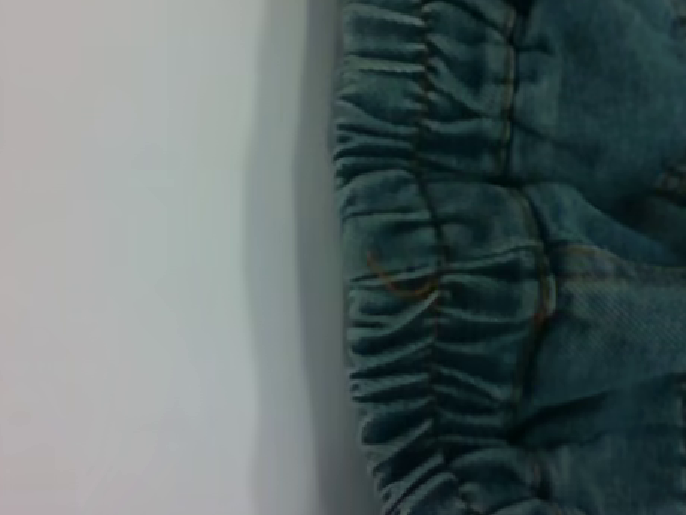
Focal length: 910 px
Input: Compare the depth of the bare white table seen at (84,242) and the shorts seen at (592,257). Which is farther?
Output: shorts
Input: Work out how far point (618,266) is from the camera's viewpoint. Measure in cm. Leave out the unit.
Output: 20.6
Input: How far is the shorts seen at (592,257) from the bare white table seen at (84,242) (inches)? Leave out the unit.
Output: 4.3
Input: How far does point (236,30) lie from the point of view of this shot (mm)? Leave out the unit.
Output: 193
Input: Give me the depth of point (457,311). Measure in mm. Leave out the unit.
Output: 193
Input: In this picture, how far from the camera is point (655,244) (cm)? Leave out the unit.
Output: 22.4
